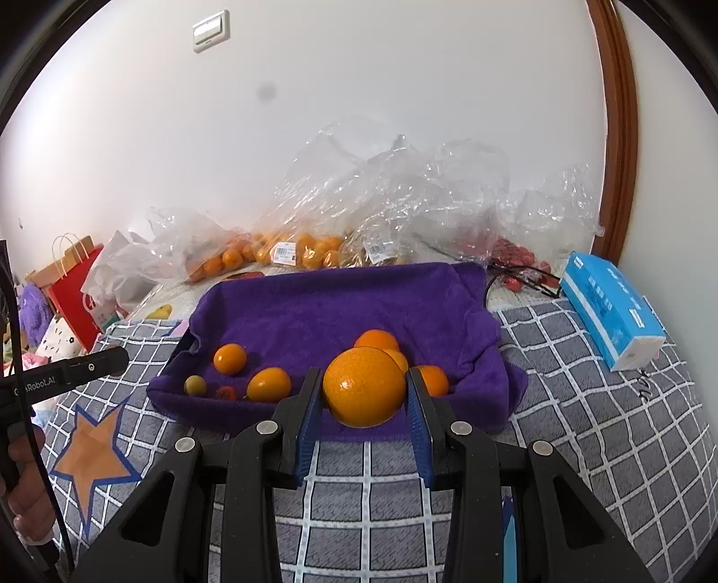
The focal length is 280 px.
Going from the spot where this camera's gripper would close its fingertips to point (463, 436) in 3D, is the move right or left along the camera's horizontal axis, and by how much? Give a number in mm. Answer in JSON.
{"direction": "right", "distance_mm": 28}

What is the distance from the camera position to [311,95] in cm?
37.1

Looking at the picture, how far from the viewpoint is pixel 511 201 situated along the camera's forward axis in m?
0.419

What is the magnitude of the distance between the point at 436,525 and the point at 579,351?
0.226 metres

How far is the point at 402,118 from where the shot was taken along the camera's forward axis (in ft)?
1.263

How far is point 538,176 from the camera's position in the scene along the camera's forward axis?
15.80 inches

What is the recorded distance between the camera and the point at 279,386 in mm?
225

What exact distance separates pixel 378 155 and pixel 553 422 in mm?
447

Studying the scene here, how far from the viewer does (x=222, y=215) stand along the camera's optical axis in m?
0.514

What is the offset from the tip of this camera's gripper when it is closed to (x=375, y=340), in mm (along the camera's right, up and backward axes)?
(9, 7, -108)

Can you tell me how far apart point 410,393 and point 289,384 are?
156mm

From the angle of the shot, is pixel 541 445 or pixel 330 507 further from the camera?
pixel 330 507

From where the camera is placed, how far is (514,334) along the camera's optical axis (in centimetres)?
28.1

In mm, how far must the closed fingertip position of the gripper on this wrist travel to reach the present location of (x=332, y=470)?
109

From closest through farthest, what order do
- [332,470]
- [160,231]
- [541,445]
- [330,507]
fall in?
[541,445] < [330,507] < [332,470] < [160,231]

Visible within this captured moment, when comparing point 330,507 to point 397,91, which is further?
point 397,91

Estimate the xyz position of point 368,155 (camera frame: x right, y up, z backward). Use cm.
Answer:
(0.7, 25.9, -42.7)

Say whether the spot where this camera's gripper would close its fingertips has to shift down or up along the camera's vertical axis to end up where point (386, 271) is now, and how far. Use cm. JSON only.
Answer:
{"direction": "up", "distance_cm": 8.2}

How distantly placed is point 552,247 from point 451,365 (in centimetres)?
30.7

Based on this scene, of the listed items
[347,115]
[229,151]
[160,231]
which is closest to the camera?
[160,231]

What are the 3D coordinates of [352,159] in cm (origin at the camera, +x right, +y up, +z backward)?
(-1.9, 22.6, -38.3)

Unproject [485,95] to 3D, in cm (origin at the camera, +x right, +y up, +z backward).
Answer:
(20.7, 36.0, -33.6)

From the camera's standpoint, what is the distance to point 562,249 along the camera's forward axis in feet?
1.277

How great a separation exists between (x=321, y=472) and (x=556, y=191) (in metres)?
0.499

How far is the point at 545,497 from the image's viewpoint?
0.045 meters

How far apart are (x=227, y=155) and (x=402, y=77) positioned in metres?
0.358
